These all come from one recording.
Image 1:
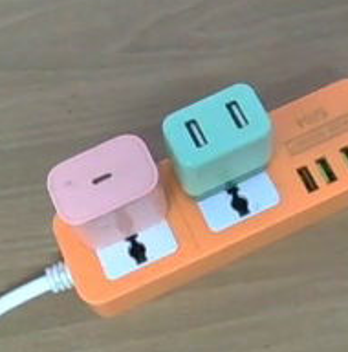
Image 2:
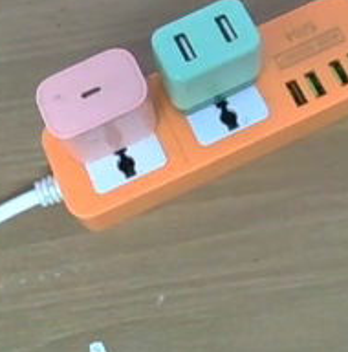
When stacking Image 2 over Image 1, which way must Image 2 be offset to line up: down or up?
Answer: down
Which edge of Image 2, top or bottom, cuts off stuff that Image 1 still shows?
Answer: top
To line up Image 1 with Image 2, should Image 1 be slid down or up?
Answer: up
